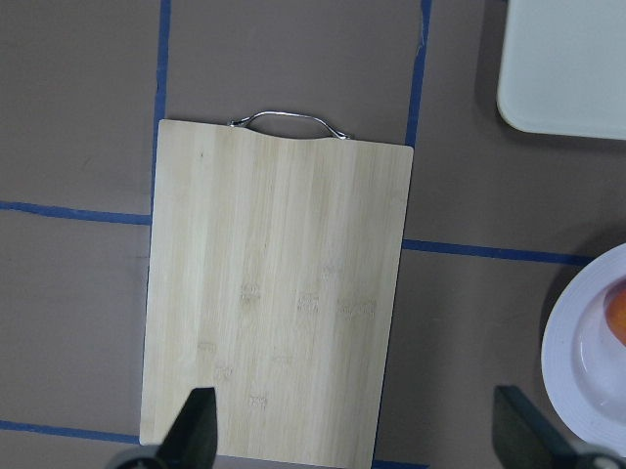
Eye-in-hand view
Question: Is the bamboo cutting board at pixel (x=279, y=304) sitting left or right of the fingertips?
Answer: left

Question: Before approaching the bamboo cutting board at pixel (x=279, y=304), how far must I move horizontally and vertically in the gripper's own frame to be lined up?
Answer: 2.0 inches to the left, 1.7 inches down

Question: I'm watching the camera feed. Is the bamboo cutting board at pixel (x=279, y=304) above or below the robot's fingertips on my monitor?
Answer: above

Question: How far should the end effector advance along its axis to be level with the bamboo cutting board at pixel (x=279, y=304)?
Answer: 11.4 inches

